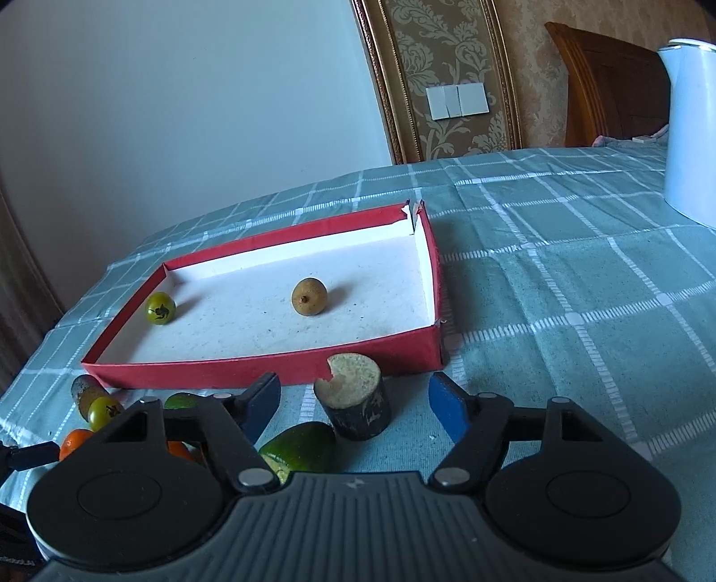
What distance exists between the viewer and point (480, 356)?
0.628 feet

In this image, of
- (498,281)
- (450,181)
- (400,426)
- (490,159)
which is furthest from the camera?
(490,159)

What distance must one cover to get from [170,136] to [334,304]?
31.71 inches

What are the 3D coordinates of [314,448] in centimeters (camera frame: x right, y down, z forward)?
(-1.9, 7.1, 14.6)

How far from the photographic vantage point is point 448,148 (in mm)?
808

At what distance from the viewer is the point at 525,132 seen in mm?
857

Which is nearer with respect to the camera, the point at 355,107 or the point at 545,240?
the point at 545,240

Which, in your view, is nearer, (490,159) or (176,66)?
(490,159)

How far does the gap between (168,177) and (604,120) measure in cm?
132.6

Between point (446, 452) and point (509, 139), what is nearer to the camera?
point (446, 452)

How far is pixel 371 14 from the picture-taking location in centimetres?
58.9

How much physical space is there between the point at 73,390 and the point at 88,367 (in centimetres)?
2.8

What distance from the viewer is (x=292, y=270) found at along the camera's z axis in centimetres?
33.6

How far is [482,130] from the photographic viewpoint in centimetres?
79.3

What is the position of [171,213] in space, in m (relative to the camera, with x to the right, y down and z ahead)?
(-0.533, -0.246, 0.847)

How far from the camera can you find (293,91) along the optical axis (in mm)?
742

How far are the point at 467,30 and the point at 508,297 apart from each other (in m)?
0.843

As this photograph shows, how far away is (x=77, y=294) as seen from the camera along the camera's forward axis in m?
0.891

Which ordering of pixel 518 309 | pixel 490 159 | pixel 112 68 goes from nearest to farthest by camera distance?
1. pixel 518 309
2. pixel 490 159
3. pixel 112 68

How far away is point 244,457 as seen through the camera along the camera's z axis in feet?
0.206

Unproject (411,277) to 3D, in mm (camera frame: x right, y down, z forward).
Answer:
(47, -18, 277)

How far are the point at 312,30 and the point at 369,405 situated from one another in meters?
0.906

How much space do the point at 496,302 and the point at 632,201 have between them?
11.46 inches
